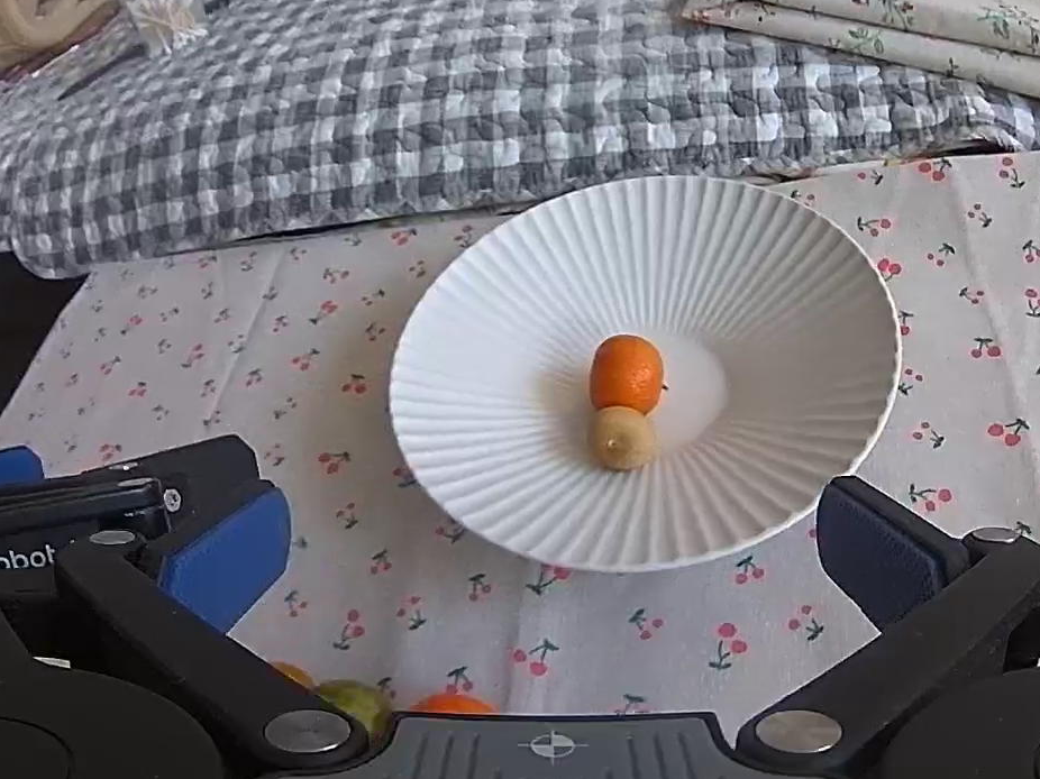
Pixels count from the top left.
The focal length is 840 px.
(1) Does the white ribbed plate located at 777,228 span more than 0.09 metres in width? Yes or no?
Solution: Yes
(2) The mandarin located at 628,373 won't move. To reach it, does the white ribbed plate located at 777,228 go up or down in the image?
Solution: down
(3) If the robot picked up the white ribbed plate located at 777,228, would it need to carry it left or right to reach the small tan fruit located at 620,440?
Solution: left
(4) In the image, is the small tan fruit located at 620,440 down or up with respect to the white ribbed plate located at 777,228?
Solution: down
